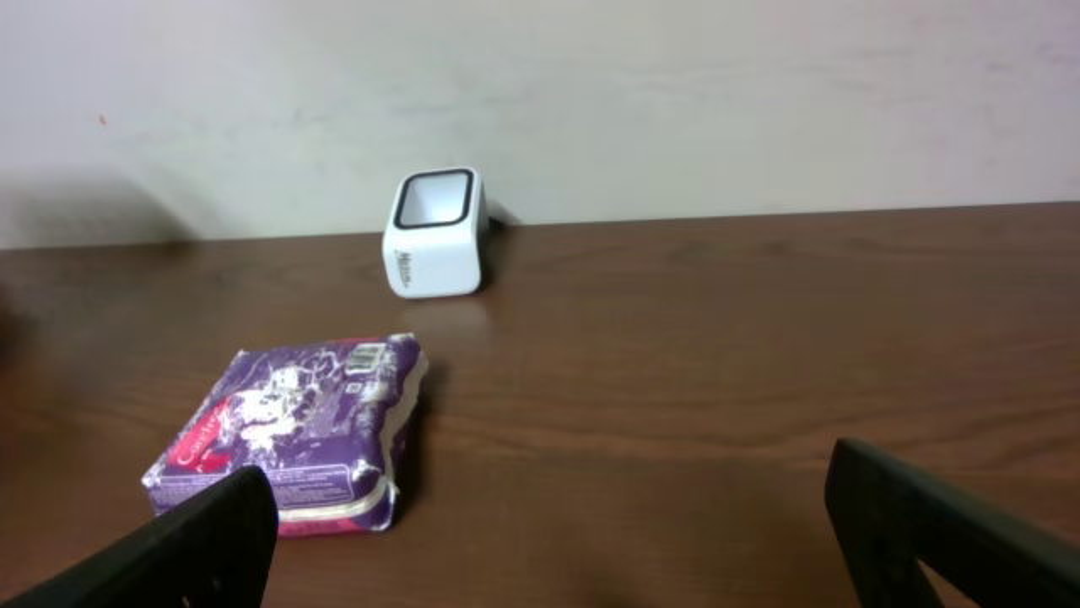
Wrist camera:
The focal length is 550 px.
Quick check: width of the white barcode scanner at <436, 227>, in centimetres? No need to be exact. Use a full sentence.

Measured across, the white barcode scanner at <436, 227> comes to 9 cm.

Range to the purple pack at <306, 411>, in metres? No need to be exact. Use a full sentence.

The purple pack at <306, 411> lies at roughly 0.30 m from the camera.

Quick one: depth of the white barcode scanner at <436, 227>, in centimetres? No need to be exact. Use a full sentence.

From the viewpoint of this photo, the white barcode scanner at <436, 227> is 49 cm away.

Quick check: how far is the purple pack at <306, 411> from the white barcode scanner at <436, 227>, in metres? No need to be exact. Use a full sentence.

The direct distance between the purple pack at <306, 411> and the white barcode scanner at <436, 227> works out to 0.24 m.

